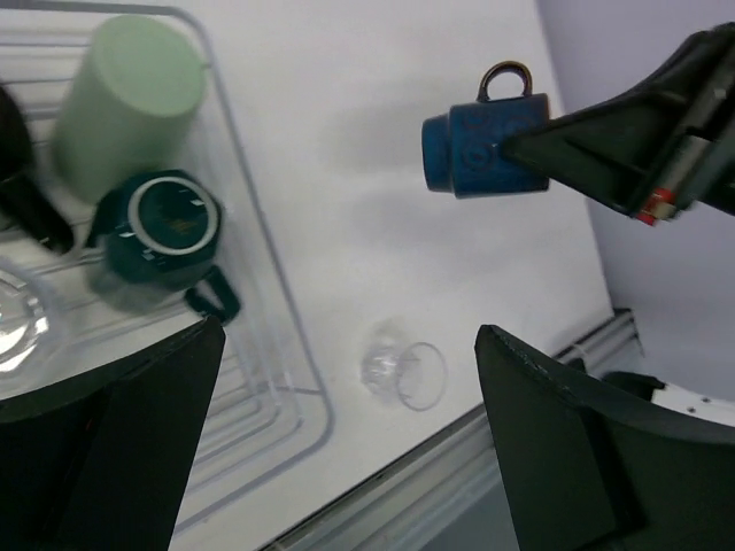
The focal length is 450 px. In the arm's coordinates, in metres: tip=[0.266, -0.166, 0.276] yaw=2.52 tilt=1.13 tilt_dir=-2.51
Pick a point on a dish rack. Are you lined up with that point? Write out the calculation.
Dish rack: pixel (269, 418)
Going straight down, the gripper lands at: (179, 338)
Offset right in the picture ≈ 0.084 m
Offset up in the picture ≈ -0.070 m
Picture right, in the arm's axes = (cos(yaw), sin(yaw)) = (cos(2.52), sin(2.52)) = (-0.813, 0.582)
Picture up, in the arm's axes = (-sin(yaw), cos(yaw)) = (-0.582, -0.813)
Move = offset right · picture right + offset up · picture up = 0.084 · (-0.813, 0.582) + (-0.070) · (-0.582, -0.813) = (-0.028, 0.106) m
Goal = tip + move = (0.266, -0.166) + (-0.028, 0.106) = (0.238, -0.060) m
Distance to move = √((-0.028)² + 0.106²) = 0.110 m
Lined up (within 0.02 m)? 0.110 ≥ 0.02, so no
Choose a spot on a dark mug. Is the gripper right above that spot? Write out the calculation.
Dark mug: pixel (465, 165)
Going straight down, the gripper lands at: (179, 338)
Offset right in the picture ≈ 0.126 m
Offset up in the picture ≈ 0.111 m
Picture right, in the arm's axes = (cos(yaw), sin(yaw)) = (cos(2.52), sin(2.52)) = (-0.813, 0.582)
Picture up, in the arm's axes = (-sin(yaw), cos(yaw)) = (-0.582, -0.813)
Move = offset right · picture right + offset up · picture up = 0.126 · (-0.813, 0.582) + 0.111 · (-0.582, -0.813) = (-0.167, -0.017) m
Goal = tip + move = (0.266, -0.166) + (-0.167, -0.017) = (0.099, -0.183) m
Distance to move = √((-0.167)² + (-0.017)²) = 0.168 m
Lined up (within 0.02 m)? 0.168 ≥ 0.02, so no
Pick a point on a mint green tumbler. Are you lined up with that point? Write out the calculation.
Mint green tumbler: pixel (133, 98)
Going straight down, the gripper lands at: (179, 338)
Offset right in the picture ≈ -0.061 m
Offset up in the picture ≈ 0.126 m
Picture right, in the arm's axes = (cos(yaw), sin(yaw)) = (cos(2.52), sin(2.52)) = (-0.813, 0.582)
Picture up, in the arm's axes = (-sin(yaw), cos(yaw)) = (-0.582, -0.813)
Move = offset right · picture right + offset up · picture up = -0.061 · (-0.813, 0.582) + 0.126 · (-0.582, -0.813) = (-0.024, -0.138) m
Goal = tip + move = (0.266, -0.166) + (-0.024, -0.138) = (0.242, -0.304) m
Distance to move = √((-0.024)² + (-0.138)²) = 0.140 m
Lined up (within 0.02 m)? 0.140 ≥ 0.02, so no
